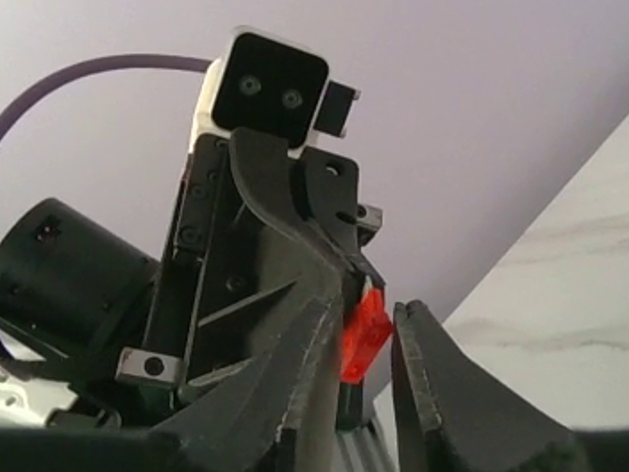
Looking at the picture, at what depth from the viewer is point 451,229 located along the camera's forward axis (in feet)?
2.695

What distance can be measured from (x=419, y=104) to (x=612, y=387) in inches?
15.97

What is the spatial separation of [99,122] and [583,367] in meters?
0.538

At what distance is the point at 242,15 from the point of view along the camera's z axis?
74.4cm

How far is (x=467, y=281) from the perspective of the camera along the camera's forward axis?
0.838m

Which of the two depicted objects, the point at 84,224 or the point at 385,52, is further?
the point at 385,52

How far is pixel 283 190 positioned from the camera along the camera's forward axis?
233 millimetres

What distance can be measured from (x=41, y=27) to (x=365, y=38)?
0.331 m

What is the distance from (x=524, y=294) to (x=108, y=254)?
464 millimetres

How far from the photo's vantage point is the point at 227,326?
0.221 metres

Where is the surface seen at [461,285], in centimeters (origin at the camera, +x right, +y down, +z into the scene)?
(17.9, 6.0, 83.9)

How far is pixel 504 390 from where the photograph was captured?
92mm

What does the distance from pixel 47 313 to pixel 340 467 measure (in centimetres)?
48.2

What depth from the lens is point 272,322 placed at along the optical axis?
0.205m

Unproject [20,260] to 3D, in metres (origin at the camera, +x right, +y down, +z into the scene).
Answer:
(-0.119, 0.010, 0.297)

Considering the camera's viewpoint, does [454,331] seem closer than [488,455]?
No

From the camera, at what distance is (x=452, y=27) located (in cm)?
76.2

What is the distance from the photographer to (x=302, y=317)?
0.129 metres

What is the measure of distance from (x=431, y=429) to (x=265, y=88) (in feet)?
0.729

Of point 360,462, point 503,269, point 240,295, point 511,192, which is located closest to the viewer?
point 240,295

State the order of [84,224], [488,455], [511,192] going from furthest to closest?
[511,192] > [84,224] > [488,455]

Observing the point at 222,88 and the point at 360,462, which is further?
the point at 360,462

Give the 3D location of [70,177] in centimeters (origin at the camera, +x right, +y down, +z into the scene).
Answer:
(-25.8, -6.2, 77.2)
